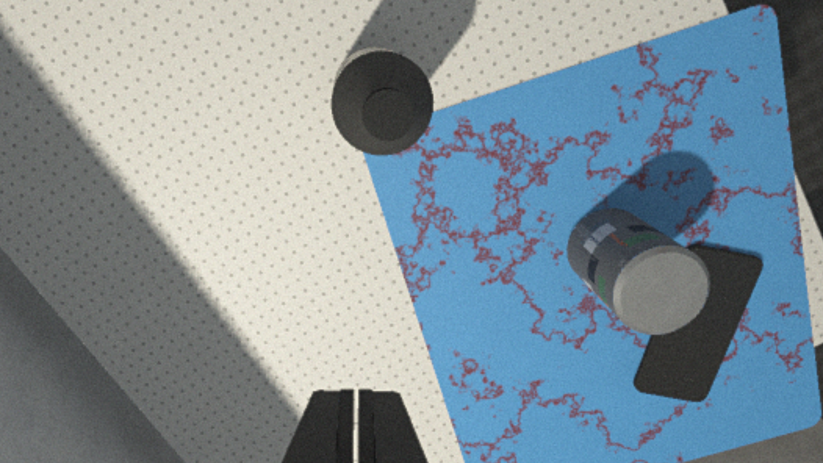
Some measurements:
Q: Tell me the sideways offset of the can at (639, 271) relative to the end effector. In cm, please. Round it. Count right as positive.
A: 21
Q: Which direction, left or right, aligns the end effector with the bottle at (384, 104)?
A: right
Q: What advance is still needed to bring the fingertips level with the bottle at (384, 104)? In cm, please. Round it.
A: 27
